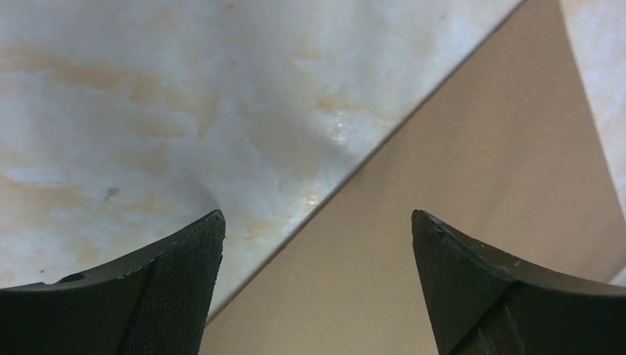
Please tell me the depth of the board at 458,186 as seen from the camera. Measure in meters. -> 0.199
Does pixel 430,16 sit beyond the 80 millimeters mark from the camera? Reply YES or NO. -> YES.
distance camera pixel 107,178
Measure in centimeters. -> 13.0
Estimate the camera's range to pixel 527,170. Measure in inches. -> 8.5
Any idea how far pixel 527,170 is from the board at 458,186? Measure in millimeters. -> 58
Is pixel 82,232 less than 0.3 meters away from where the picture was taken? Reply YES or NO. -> YES.
